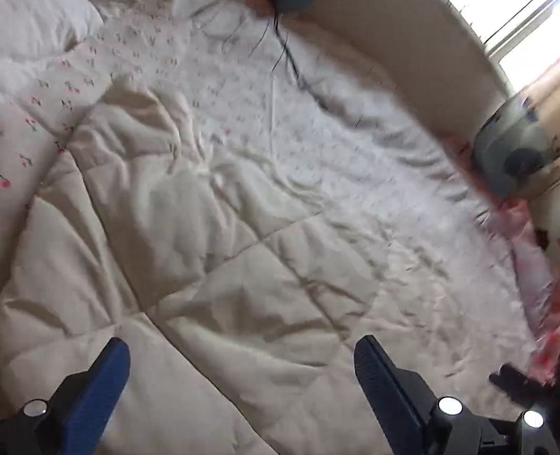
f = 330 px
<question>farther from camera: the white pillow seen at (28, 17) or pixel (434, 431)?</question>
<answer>The white pillow seen at (28, 17)</answer>
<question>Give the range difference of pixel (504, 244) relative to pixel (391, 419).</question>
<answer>915 mm</answer>
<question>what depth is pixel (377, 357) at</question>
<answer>96 mm</answer>
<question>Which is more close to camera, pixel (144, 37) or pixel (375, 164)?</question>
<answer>Pixel (144, 37)</answer>
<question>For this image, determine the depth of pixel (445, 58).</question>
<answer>951 mm</answer>
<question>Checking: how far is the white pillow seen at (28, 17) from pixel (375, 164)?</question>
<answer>625 mm</answer>
